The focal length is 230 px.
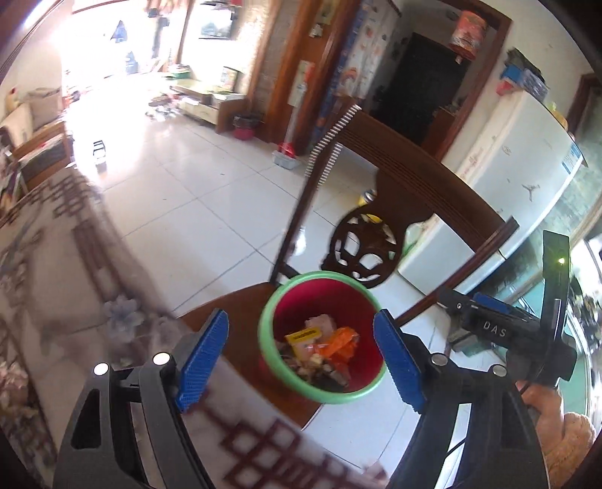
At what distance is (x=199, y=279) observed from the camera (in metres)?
1.07

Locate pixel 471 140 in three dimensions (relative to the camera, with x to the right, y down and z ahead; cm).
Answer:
(119.7, -79.4, 115.5)

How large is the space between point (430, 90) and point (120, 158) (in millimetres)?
4010

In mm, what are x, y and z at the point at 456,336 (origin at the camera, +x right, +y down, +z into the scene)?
(1032, 552, 1213)

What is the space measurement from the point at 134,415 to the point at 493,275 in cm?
181.8

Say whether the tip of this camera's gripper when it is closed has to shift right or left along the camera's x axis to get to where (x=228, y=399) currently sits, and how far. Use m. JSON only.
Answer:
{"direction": "left", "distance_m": 0.076}

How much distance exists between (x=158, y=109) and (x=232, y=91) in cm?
110.1

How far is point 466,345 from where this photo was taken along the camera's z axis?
3.762ft

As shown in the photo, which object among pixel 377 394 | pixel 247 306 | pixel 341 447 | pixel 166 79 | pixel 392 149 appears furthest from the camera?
pixel 166 79

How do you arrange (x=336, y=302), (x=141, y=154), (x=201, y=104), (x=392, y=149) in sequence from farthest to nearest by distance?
(x=201, y=104) > (x=141, y=154) > (x=336, y=302) > (x=392, y=149)

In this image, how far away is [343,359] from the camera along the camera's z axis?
40.7 centimetres

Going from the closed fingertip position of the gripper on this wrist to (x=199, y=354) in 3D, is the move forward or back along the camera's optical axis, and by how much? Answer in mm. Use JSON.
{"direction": "back", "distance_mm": 49}

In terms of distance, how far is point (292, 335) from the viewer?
0.43 meters

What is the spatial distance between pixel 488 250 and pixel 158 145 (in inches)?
97.55

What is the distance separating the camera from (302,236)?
64.4 centimetres

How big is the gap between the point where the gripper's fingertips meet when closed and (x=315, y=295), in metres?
0.35

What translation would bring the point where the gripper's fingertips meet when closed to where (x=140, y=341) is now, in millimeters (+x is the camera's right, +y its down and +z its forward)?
(-184, 66, 74)

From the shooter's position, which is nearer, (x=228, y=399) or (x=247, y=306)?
(x=228, y=399)

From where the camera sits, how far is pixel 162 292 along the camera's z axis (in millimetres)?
961

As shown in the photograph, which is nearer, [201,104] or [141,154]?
[141,154]

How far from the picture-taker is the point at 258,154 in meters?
2.01

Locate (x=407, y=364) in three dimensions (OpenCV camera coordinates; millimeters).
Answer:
(42, 44, 78)

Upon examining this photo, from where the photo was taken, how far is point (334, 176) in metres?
2.11

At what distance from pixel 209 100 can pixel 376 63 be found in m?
2.03

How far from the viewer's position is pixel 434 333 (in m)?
1.26

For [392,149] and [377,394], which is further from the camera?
[377,394]

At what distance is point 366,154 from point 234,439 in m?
0.49
